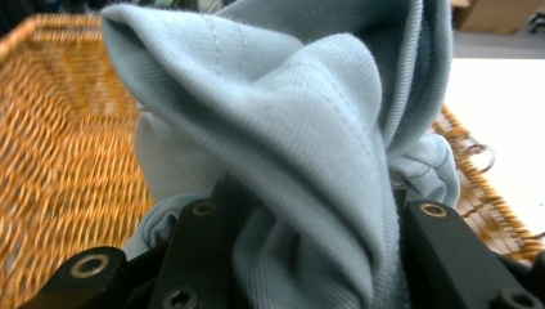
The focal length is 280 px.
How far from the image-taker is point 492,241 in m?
0.164

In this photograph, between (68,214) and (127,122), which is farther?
(127,122)

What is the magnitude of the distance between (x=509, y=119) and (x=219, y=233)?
43.5 cm

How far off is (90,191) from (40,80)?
0.110 metres

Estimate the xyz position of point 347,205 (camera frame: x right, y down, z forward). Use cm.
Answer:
(1.6, 1.1, 6.0)

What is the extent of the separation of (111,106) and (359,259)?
0.947ft

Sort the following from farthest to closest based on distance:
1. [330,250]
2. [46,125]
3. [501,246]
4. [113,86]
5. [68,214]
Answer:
1. [113,86]
2. [46,125]
3. [68,214]
4. [501,246]
5. [330,250]

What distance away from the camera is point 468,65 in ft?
1.467

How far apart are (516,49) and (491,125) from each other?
2.390m

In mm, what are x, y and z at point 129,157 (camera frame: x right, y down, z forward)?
(-129, 2, 249)

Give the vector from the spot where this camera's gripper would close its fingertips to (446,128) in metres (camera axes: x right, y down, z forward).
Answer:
(0.115, -0.027, 0.086)

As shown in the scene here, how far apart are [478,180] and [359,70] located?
0.523 ft

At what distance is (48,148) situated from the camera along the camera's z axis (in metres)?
0.236

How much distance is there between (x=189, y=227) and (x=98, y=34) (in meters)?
0.255

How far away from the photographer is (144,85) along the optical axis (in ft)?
0.208

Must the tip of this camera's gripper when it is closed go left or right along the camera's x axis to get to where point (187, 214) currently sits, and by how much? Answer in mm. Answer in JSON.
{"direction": "left", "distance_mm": 33}

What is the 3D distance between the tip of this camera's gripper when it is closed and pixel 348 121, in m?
0.054

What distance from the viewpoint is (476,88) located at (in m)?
0.399

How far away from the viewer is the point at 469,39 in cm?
208.1

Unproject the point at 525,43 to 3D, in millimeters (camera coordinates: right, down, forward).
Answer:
(1935, -863, 2135)

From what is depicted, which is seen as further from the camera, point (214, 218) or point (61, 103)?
point (61, 103)

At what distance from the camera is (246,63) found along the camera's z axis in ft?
0.236

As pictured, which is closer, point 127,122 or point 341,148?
point 341,148

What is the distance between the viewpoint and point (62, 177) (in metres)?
0.229

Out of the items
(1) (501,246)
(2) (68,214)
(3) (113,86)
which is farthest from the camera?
(3) (113,86)

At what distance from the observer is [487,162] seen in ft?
0.985

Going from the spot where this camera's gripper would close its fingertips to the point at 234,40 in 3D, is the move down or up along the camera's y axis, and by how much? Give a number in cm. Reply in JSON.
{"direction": "up", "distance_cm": 3.6}
